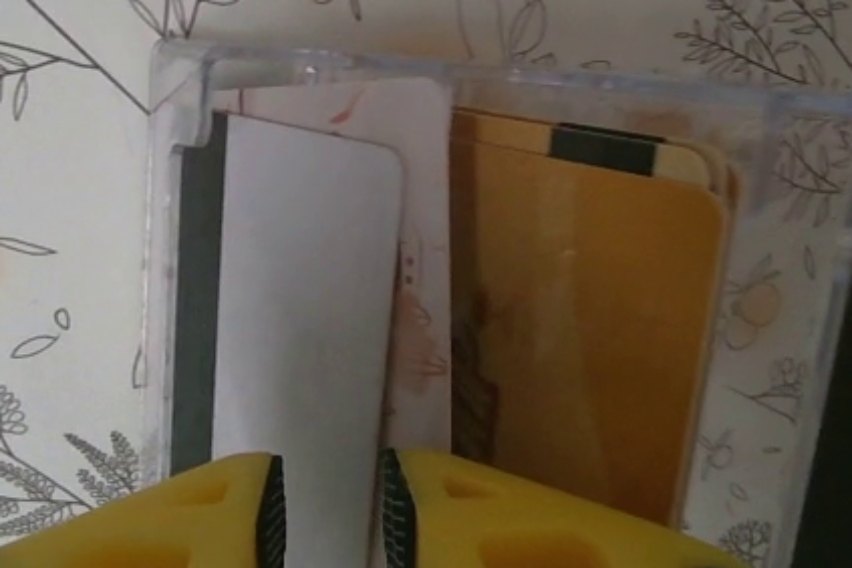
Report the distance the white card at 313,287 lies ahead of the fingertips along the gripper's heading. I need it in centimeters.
1.5 centimeters
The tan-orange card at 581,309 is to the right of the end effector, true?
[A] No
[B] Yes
[B] Yes
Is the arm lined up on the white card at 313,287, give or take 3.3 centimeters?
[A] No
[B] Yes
[B] Yes
